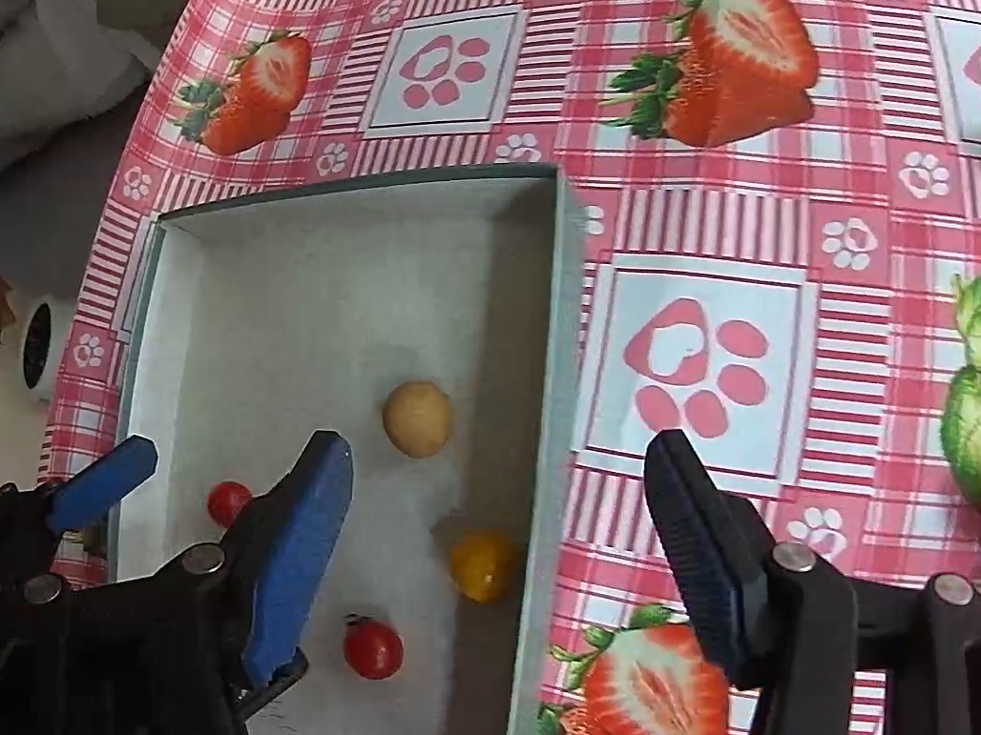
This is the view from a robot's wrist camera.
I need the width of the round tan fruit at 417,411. 2.2 cm.
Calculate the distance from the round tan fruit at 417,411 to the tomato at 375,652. 8.7 cm.
